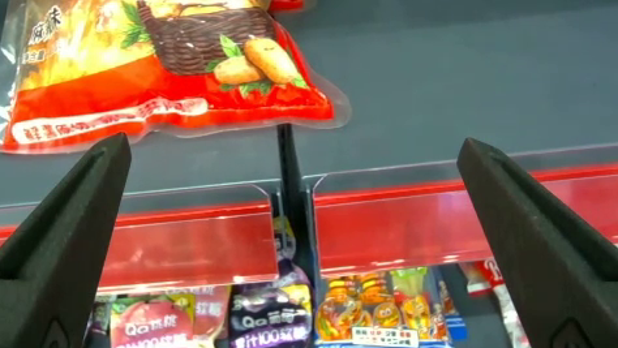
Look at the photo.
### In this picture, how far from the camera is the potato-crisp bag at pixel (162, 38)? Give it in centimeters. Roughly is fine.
24

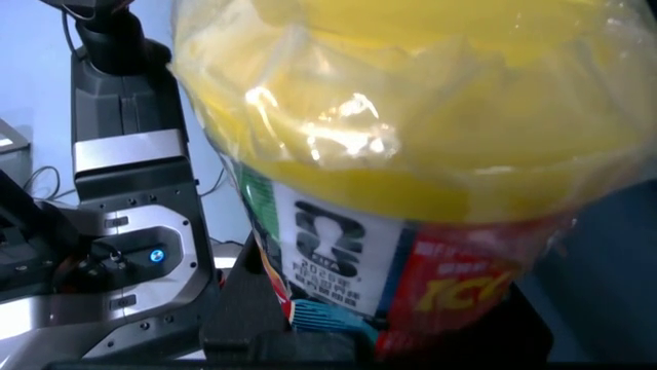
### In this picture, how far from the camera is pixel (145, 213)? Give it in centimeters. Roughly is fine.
43

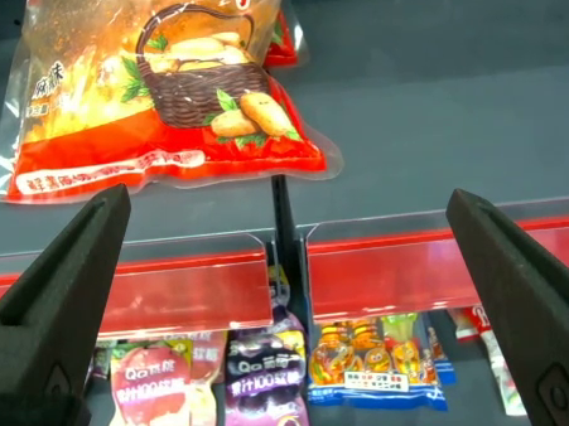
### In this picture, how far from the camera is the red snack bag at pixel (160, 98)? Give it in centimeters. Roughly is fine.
24

